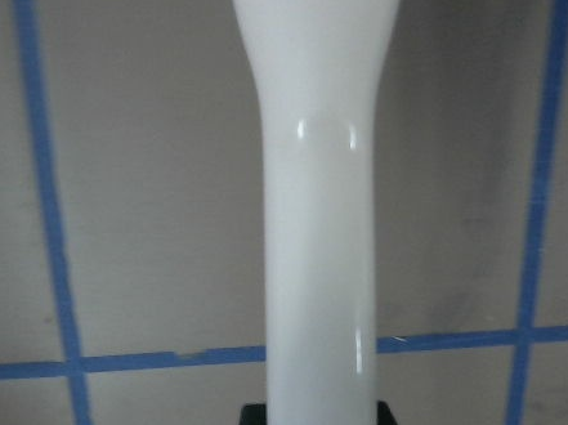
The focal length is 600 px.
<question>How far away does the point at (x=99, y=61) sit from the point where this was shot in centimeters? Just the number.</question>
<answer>27.1</answer>
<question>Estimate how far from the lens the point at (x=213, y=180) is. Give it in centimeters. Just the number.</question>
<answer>29.2</answer>
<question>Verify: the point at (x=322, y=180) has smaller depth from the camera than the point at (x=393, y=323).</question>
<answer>Yes</answer>
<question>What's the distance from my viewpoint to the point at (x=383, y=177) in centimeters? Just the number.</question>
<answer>29.6</answer>
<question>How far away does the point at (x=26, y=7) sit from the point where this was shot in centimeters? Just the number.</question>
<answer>26.2</answer>
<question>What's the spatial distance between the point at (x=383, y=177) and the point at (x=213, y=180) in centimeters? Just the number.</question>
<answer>8.4</answer>
